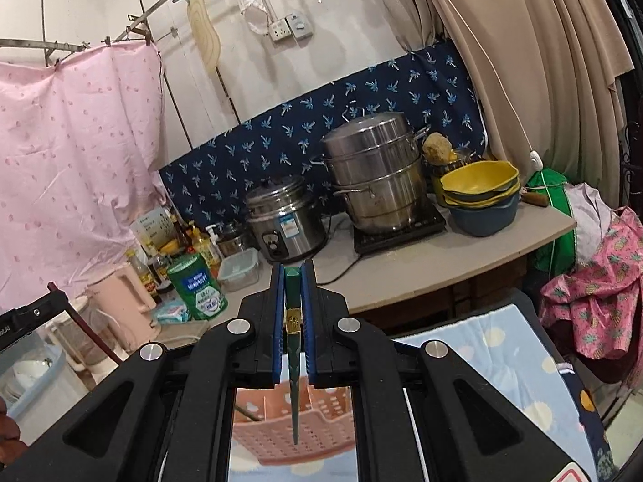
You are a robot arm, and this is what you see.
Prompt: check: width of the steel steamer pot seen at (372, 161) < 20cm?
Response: no

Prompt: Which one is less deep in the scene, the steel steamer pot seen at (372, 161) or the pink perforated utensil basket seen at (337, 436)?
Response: the pink perforated utensil basket

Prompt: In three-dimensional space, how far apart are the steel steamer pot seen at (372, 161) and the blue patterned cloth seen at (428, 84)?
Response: about 49.5cm

